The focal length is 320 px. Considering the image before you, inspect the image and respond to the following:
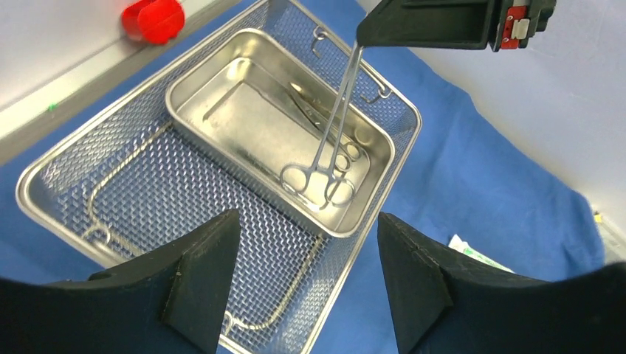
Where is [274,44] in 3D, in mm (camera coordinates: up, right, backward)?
(159, -46, -376)

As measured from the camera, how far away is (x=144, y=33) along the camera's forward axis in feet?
1.118

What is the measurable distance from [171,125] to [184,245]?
0.905ft

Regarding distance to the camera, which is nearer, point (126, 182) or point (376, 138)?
point (126, 182)

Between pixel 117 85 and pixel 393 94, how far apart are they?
12.62 inches

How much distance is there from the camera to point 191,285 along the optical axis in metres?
0.091

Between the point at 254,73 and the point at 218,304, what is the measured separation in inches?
13.46

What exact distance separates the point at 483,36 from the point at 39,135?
1.193ft

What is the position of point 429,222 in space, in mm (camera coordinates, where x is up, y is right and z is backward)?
(-61, 163, -445)

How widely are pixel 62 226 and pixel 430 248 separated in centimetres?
23.9

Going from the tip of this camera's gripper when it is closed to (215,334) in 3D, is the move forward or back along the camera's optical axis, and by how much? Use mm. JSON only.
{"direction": "back", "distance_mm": 36}

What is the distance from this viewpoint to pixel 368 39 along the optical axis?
0.677 ft

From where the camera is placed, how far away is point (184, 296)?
8.5 centimetres

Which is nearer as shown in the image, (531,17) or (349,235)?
(531,17)

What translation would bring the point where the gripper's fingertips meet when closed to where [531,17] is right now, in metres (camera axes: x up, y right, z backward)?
(0.095, 0.107, -0.001)

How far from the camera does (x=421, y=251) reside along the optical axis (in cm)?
9.4

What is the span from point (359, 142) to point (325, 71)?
0.358ft

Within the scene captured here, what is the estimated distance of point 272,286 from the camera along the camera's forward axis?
0.326 meters

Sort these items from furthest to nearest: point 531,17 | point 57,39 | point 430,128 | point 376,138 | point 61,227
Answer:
point 430,128 > point 376,138 > point 57,39 > point 61,227 > point 531,17

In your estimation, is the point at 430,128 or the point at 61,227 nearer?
the point at 61,227

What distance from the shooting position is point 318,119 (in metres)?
0.417

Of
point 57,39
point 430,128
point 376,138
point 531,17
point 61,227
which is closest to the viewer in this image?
point 531,17

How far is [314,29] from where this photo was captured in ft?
1.297

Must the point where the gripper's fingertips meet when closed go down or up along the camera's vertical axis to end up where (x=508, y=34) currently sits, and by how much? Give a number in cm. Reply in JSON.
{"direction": "up", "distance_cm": 9.1}

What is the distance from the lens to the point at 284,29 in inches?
16.71

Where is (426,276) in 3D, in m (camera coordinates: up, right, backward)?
(-0.026, 0.031, -0.086)

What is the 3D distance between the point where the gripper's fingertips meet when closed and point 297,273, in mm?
210
